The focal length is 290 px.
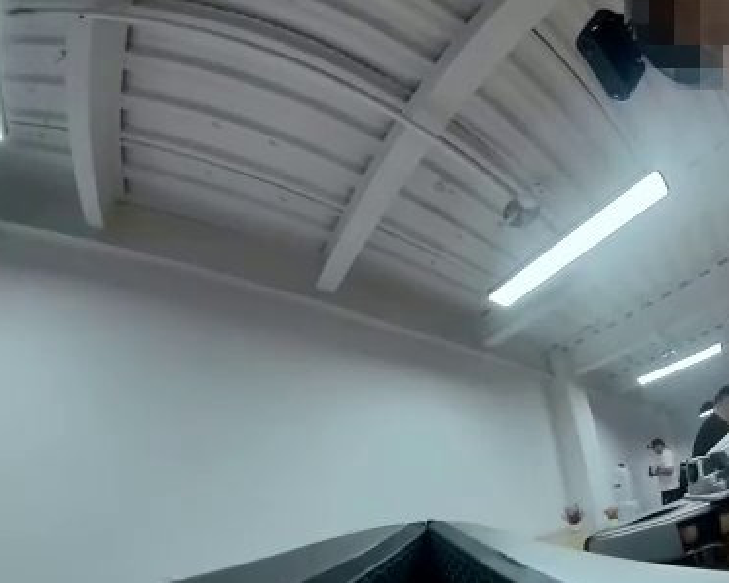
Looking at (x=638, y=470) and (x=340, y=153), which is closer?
(x=340, y=153)

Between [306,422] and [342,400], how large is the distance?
0.274 meters

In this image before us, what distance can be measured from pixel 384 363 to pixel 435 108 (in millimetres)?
1622

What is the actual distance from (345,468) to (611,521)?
2208 millimetres

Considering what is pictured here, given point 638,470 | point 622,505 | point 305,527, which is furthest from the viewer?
point 638,470

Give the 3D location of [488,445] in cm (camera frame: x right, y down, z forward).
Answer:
(100.1, 125.2, 203.3)

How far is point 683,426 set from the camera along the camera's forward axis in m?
2.775

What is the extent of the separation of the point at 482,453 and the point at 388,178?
2.078 m

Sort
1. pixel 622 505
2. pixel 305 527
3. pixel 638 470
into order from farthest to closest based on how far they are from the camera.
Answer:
1. pixel 638 470
2. pixel 622 505
3. pixel 305 527

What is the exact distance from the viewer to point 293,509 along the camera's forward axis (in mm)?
1335

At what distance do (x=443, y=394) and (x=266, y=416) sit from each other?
133.6cm

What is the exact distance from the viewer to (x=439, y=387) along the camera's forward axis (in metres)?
2.194

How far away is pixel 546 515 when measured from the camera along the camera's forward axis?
1802mm

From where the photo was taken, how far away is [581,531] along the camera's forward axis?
1.457 m

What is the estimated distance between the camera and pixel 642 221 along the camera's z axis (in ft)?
5.327

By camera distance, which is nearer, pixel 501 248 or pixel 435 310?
pixel 501 248

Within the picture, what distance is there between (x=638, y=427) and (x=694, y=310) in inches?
115.39

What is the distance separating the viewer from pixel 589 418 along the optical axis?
99.09 inches

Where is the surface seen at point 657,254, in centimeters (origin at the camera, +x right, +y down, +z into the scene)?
(241.6, -48.3, 179.5)

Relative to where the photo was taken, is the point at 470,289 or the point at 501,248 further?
the point at 470,289

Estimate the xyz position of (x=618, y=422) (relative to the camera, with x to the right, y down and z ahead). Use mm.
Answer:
(3834, 1816, 3087)

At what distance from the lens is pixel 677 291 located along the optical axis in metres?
2.036

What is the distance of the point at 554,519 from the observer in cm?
180.0
